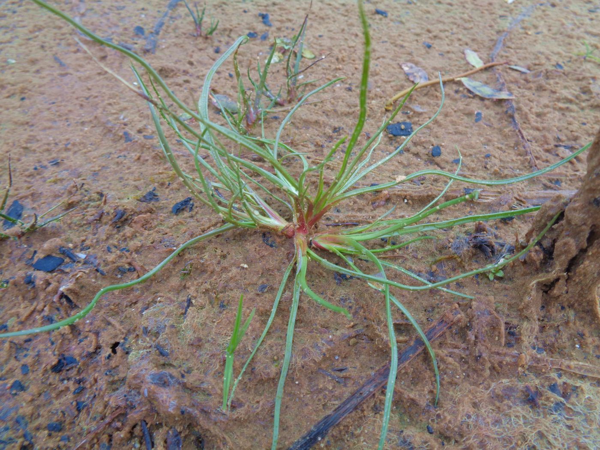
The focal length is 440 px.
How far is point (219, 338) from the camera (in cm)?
12.5
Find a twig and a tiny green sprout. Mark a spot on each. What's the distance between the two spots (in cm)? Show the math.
Twig: at (504, 85), depth: about 20.4 cm
Tiny green sprout: at (232, 349), depth: about 10.3 cm
Gap in the image plane: about 14.6 cm
Depth gap = 20.4 - 10.3 = 10.1 cm
Straight-line distance = sqrt(gap in the image plane^2 + depth gap^2) = sqrt(14.6^2 + 10.1^2) = 17.8 cm
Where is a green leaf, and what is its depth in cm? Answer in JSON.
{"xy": [484, 89], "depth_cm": 20.2}
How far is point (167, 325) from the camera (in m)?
0.126
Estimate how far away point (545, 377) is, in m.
0.123
